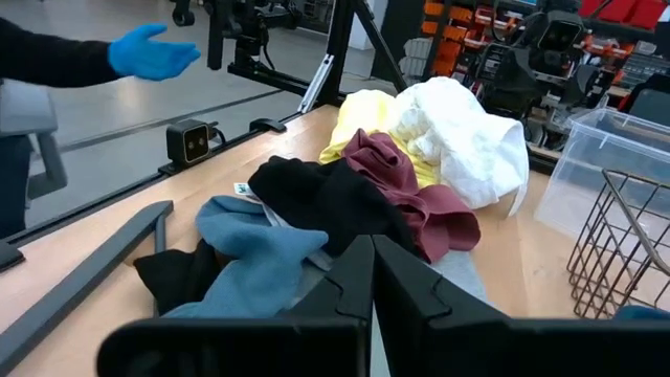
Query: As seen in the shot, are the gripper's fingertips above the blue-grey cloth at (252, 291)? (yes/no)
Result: yes
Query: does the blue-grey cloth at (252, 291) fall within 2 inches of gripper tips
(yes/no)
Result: no
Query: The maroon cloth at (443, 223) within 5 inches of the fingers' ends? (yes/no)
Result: no
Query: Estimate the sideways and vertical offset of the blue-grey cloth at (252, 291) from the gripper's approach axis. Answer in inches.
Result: 2.7 inches left, then 3.7 inches down
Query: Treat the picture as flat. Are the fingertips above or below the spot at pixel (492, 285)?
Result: above
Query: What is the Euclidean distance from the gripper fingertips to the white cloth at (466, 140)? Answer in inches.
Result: 15.8 inches
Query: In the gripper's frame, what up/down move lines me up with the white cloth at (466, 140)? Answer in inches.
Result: 1.7 inches down
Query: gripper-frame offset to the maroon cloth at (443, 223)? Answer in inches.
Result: 4.2 inches right, then 4.3 inches down, then 9.6 inches forward
